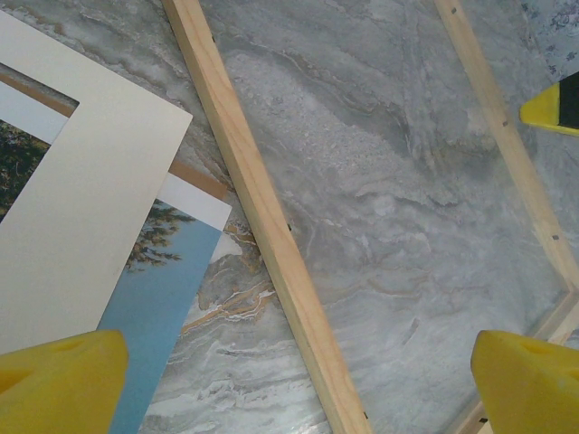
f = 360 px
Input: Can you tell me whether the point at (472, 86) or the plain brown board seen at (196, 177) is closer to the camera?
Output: The plain brown board seen at (196, 177)
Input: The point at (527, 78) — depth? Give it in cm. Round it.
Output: 48 centimetres
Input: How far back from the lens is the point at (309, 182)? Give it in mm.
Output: 236 millimetres
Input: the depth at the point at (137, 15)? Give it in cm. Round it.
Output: 20 centimetres
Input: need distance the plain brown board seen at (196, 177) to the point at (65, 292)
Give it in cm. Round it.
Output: 8 centimetres
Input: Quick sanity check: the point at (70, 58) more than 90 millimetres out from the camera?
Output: Yes
